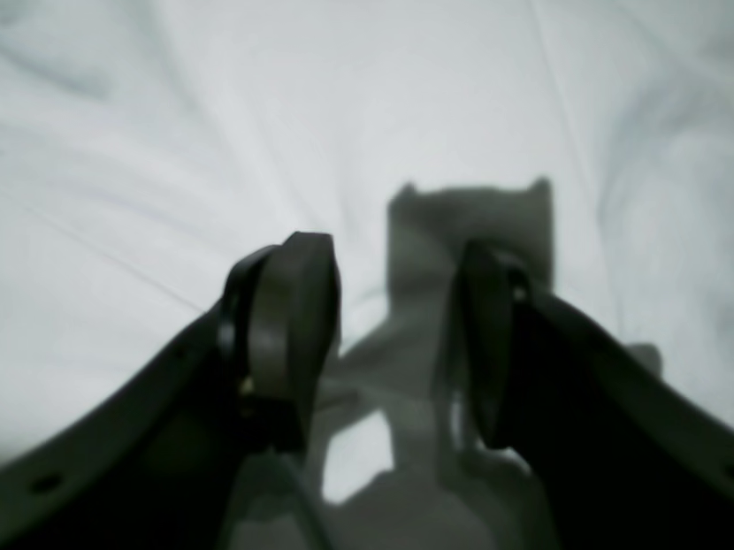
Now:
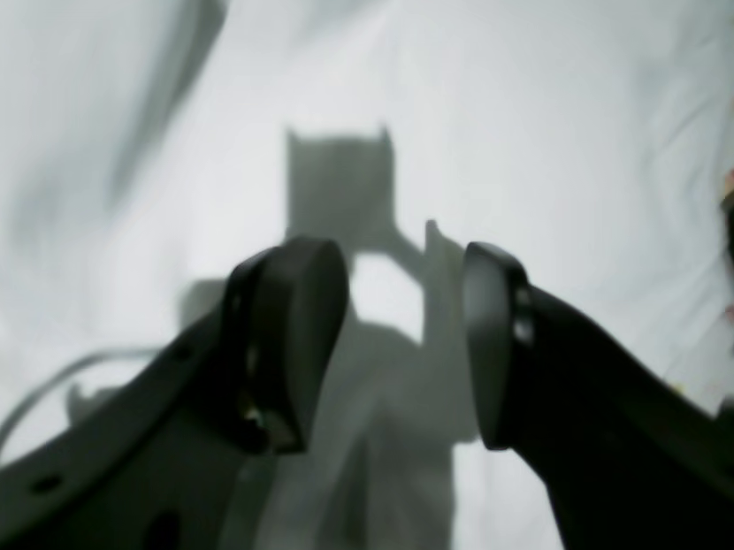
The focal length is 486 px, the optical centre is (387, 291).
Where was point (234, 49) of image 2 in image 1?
out of view
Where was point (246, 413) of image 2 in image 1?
on the gripper
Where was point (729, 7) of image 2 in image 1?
out of view
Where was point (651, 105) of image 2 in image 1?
out of view
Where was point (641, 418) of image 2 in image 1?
on the gripper
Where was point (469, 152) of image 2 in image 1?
out of view
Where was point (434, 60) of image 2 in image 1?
out of view
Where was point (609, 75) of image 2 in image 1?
out of view
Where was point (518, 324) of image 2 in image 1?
on the gripper
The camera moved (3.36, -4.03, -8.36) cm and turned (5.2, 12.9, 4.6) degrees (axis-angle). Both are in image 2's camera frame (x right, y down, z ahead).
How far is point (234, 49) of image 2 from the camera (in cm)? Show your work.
Same point in image 1: out of view, so can't triangulate
Estimated depth ≈ 15.3 cm
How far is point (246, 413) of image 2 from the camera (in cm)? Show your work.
Same point in image 1: it moves with the camera, so can't triangulate
Estimated depth ≈ 8.7 cm
